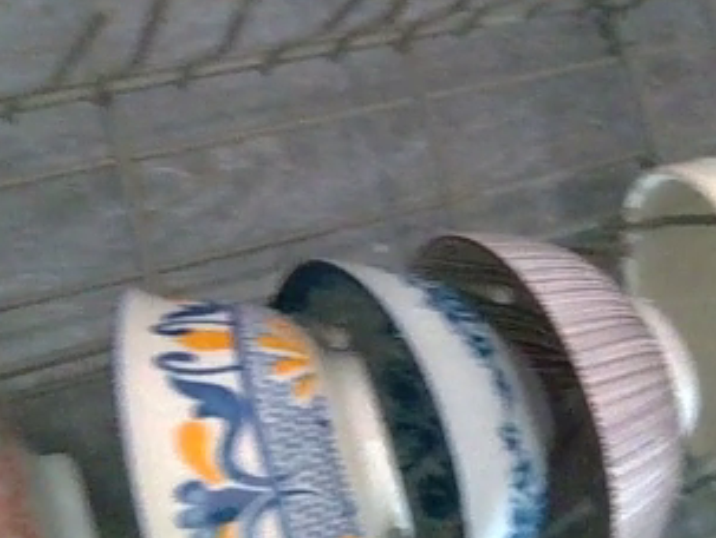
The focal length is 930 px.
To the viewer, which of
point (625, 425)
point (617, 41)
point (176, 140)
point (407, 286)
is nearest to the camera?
point (625, 425)

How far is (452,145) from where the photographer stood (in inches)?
14.86

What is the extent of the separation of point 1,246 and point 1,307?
0.074ft

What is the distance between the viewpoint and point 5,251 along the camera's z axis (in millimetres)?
332

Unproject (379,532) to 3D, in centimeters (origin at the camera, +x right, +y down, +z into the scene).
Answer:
(0.5, 6.4, 22.7)

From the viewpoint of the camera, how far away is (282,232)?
0.355 metres

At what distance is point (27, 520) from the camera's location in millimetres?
225

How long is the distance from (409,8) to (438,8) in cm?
1.3

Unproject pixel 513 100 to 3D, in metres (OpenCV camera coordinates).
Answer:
(0.066, -0.072, 0.387)

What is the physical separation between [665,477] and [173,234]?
0.196 m

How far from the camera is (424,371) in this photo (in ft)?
0.748

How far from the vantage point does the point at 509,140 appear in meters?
0.383

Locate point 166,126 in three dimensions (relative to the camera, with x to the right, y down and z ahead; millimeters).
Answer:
(-72, -54, 353)

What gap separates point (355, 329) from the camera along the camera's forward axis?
25.4cm

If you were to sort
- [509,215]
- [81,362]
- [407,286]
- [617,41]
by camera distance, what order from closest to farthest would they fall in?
[407,286] < [81,362] < [509,215] < [617,41]

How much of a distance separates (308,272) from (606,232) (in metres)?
0.163

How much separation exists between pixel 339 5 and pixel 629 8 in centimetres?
13.3

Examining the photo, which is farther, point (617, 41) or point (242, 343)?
point (617, 41)

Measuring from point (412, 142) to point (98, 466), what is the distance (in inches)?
6.73

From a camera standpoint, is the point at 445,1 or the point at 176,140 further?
the point at 445,1

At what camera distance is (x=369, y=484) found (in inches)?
8.84

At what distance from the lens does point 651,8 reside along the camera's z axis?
412mm

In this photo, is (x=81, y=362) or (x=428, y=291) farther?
(x=81, y=362)
